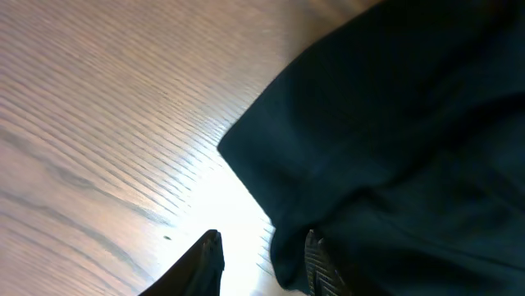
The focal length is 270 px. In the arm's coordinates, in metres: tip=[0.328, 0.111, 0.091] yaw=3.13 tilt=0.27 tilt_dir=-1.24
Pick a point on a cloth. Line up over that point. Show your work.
Cloth: pixel (372, 149)
Spot straight below the gripper: (275, 167)
Error right in the image ≈ 0.066 m
Error up in the image ≈ 0.016 m
Image right, in the arm's axes = (cos(yaw), sin(yaw)) = (cos(3.13), sin(3.13)) = (-1.000, 0.012)
Image up, in the arm's axes = (-sin(yaw), cos(yaw)) = (-0.012, -1.000)
Move = error right × image right + error up × image up = 0.066 × (-1.000, 0.012) + 0.016 × (-0.012, -1.000) = (-0.066, -0.015) m
Target = tip + move = (0.328, 0.111) + (-0.066, -0.015) = (0.262, 0.096) m
Length of the move = √((-0.066)² + (-0.015)²) = 0.068 m
Already lined up (within 0.02 m)? 0.068 ≥ 0.02, so no
